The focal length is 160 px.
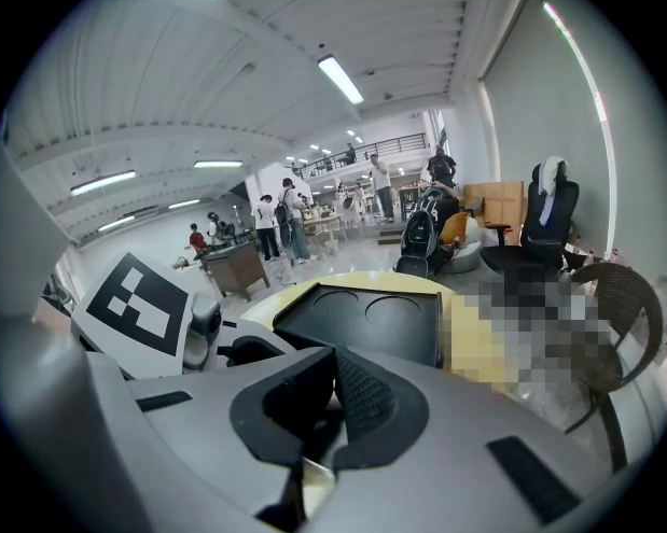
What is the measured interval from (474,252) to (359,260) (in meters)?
1.69

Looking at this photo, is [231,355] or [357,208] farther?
[357,208]

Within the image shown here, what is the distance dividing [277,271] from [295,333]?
301.0 cm

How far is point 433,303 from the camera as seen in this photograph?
235 mm

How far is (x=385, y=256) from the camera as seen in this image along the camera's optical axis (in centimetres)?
262.2

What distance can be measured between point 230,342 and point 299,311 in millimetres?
166

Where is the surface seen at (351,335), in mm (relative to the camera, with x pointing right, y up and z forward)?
(25, -96, 216)

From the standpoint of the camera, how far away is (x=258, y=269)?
7.719 ft

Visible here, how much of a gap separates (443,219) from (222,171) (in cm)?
539.9

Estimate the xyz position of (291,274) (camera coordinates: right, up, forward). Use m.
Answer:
(-0.737, -0.133, 2.810)

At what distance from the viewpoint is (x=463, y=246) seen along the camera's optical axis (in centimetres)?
167.3

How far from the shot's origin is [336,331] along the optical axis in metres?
0.23

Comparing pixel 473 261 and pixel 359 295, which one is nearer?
pixel 359 295

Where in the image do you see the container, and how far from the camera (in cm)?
[364, 316], 24.8 cm

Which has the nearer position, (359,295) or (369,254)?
(359,295)

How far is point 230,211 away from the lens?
16.660ft

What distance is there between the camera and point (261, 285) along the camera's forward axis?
2603 mm

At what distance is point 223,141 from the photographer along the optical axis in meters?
2.54
